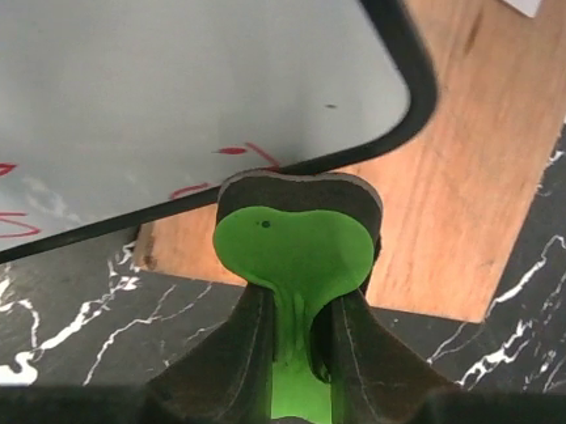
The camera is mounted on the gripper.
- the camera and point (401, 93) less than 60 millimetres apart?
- No.
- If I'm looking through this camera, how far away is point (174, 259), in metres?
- 0.240 metres.
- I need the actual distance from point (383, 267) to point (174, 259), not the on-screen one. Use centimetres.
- 11.3 centimetres.
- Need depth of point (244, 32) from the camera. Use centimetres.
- 9.3 centimetres.
